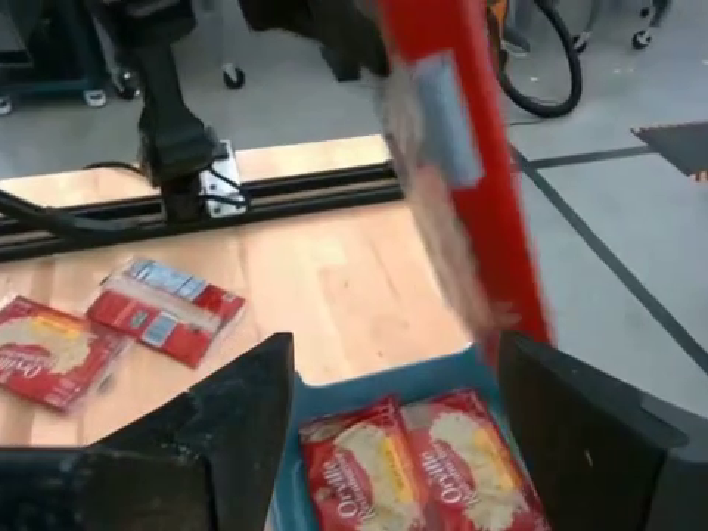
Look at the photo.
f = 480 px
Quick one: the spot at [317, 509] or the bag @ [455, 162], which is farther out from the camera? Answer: the spot at [317, 509]
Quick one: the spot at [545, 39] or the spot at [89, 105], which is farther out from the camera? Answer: the spot at [545, 39]
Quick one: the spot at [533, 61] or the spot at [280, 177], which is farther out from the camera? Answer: the spot at [533, 61]
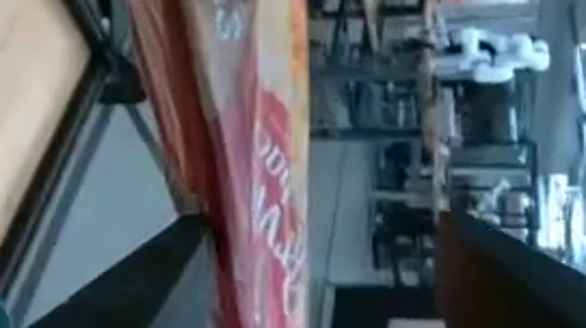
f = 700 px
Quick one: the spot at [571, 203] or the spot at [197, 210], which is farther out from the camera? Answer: the spot at [571, 203]
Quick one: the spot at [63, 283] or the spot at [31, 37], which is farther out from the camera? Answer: the spot at [63, 283]
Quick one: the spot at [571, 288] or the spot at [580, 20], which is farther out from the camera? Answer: the spot at [580, 20]
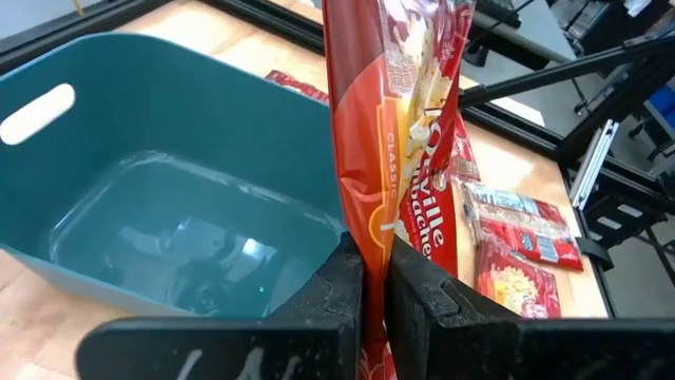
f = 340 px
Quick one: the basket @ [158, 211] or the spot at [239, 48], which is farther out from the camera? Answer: the spot at [239, 48]
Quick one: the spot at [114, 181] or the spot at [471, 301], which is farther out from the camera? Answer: the spot at [114, 181]
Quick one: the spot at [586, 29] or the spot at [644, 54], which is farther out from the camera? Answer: the spot at [586, 29]
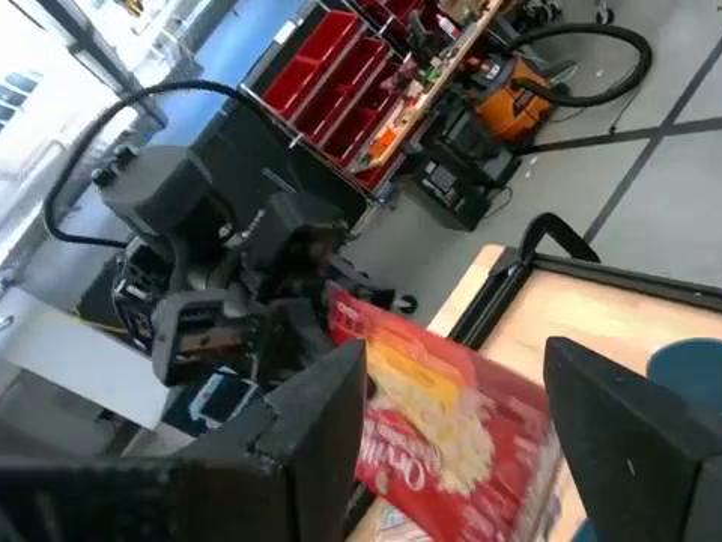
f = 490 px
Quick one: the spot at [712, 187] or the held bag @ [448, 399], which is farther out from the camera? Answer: the spot at [712, 187]
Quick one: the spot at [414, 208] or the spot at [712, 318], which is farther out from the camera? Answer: the spot at [414, 208]
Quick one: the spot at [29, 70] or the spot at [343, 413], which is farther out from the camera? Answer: the spot at [29, 70]
